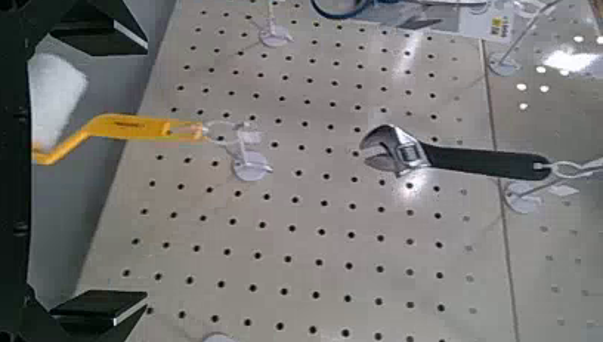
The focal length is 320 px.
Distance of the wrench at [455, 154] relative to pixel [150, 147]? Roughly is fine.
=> Estimated: 0.29 m.
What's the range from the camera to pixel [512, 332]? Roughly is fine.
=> It's about 0.28 m away.
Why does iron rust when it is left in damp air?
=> Iron reacts with oxygen and water to form iron oxide, which we call rust.
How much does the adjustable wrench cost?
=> Can't tell from the photo.
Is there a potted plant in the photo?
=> No, there is no potted plant in view.
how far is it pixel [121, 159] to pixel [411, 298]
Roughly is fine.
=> Somewhere around 0.32 m.
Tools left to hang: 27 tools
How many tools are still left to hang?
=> There are 27 tools left to hang.
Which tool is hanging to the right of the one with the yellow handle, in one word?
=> Wrench
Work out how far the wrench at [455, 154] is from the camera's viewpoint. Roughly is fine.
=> The depth is 0.25 m.
